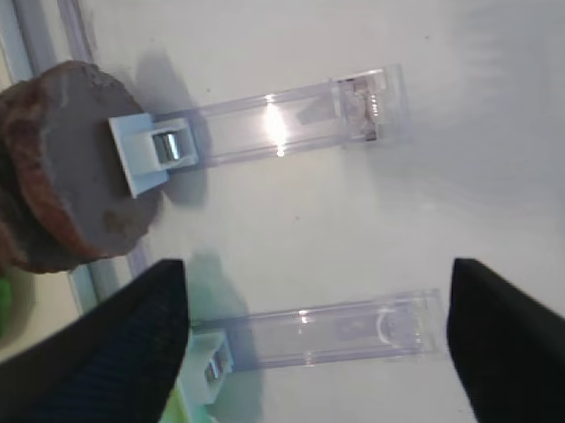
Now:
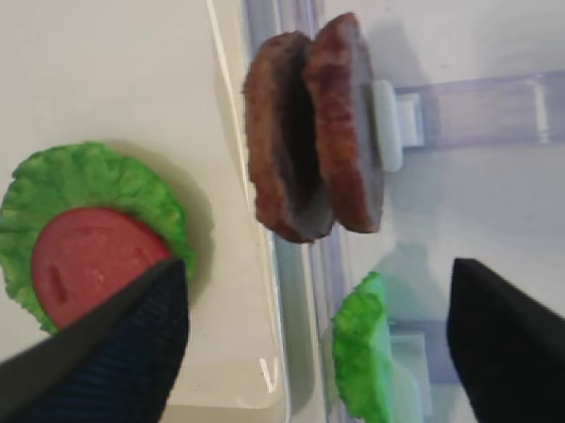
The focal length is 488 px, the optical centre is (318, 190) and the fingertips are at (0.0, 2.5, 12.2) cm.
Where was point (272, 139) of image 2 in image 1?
out of view
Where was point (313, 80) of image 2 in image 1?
[7, 135]
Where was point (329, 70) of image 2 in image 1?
[18, 126]
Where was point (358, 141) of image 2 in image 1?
[52, 185]
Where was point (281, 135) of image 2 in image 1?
out of view
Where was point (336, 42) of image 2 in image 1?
[34, 97]
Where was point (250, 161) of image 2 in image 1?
out of view
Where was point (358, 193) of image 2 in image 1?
[69, 229]
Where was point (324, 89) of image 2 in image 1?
[14, 144]
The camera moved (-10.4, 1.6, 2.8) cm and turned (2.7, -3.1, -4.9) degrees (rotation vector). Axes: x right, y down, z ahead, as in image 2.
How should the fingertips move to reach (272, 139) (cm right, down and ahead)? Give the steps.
In image 1: out of view, so can't triangulate
Estimated depth ~ 17.4 cm
Right of the camera = (x - centre x) * depth / focal length = (272 - 318) * 17.4 / 488 = -1.6 cm
Down from the camera = (y - centre y) * depth / focal length = (139 - 190) * 17.4 / 488 = -1.8 cm
From the fingertips = (right, down, depth) - fingertips = (-1.6, -1.8, 17.4) - (0.0, 2.5, 12.2) = (-1.6, -4.3, 5.2) cm
Between the fingers? no
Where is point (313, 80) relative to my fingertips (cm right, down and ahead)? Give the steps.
In image 1: (7, 135)
Lens distortion: small
Corrected for the turn = (7, 135) rotated by (-2.7, 3.1, 4.9) degrees = (49, 135)
Disparity in x = 49 - 313 = -264 px
Pixels from centre = 49 - 318 = -269 px
Depth = (focal length * move right - pixels from centre * move ahead) / disparity = (488 * (-10.4) - (-269) * 2.8) / (-264) = (-5075.2 - (-753.2)) / (-264) = -4322 / (-264) = 16.4 cm
Right of the camera = (x - centre x) * depth / focal length = (313 - 318) * 16.4 / 488 = -0.2 cm
Down from the camera = (y - centre y) * depth / focal length = (80 - 190) * 16.4 / 488 = -3.7 cm
From the fingertips = (right, down, depth) - fingertips = (-0.2, -3.7, 16.4) - (0.0, 2.5, 12.2) = (-0.2, -6.2, 4.2) cm
Between the fingers? no
